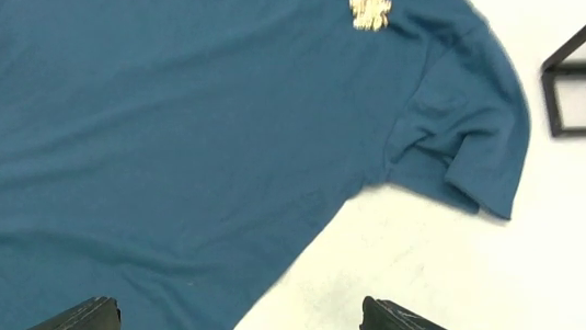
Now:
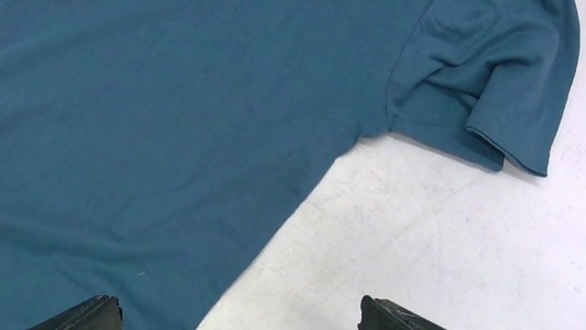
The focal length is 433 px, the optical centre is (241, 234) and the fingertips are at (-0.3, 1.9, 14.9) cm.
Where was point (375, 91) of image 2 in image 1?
[375, 151]
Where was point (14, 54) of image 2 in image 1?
[106, 117]
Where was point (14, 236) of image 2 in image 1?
[93, 250]
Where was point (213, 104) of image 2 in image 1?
[252, 157]
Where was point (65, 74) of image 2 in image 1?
[142, 132]
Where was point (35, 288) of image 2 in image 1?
[105, 292]
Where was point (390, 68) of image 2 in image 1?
[386, 135]
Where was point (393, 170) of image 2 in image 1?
[391, 210]
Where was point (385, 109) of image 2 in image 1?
[383, 164]
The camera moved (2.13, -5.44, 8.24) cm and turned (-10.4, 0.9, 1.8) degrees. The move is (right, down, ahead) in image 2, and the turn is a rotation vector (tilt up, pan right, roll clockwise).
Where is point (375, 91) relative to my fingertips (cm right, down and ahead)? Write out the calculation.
In image 1: (375, 151)
Lens distortion: small
With the camera's turn undone = (375, 151) rotated by (10.4, -0.9, -1.8) degrees = (371, 62)
Disparity in y = 62 - 91 = -29 px
Pixels from centre = 62 - 234 = -172 px
Depth = (focal length · move down - pixels from centre · move ahead) / disparity = (433 · (-5.44) - (-172) · 8.24) / (-29) = (-2355.52 - (-1417.28)) / (-29) = -938.24 / (-29) = 32.4 cm
Right of the camera = (x - centre x) · depth / focal length = (375 - 241) · 32.4 / 433 = 10.0 cm
Down from the camera = (y - centre y) · depth / focal length = (91 - 234) · 32.4 / 433 = -10.7 cm
From the fingertips = (right, down, depth) - fingertips = (10.0, -10.7, 32.4) - (-0.3, 1.9, 14.9) = (10.3, -12.6, 17.5) cm
Would closing now pinch that exact spot? no
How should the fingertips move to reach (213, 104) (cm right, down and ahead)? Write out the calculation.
In image 1: (252, 157)
Lens distortion: small
With the camera's turn undone = (252, 157) rotated by (10.4, -0.9, -1.8) degrees = (242, 72)
Disparity in y = 72 - 104 = -32 px
Pixels from centre = 72 - 234 = -162 px
Depth = (focal length · move down - pixels from centre · move ahead) / disparity = (433 · (-5.44) - (-162) · 8.24) / (-32) = (-2355.52 - (-1334.88)) / (-32) = -1020.64 / (-32) = 31.9 cm
Right of the camera = (x - centre x) · depth / focal length = (213 - 241) · 31.9 / 433 = -2.1 cm
Down from the camera = (y - centre y) · depth / focal length = (104 - 234) · 31.9 / 433 = -9.6 cm
From the fingertips = (right, down, depth) - fingertips = (-2.1, -9.6, 31.9) - (-0.3, 1.9, 14.9) = (-1.8, -11.5, 17.0) cm
Would closing now pinch that exact spot? no
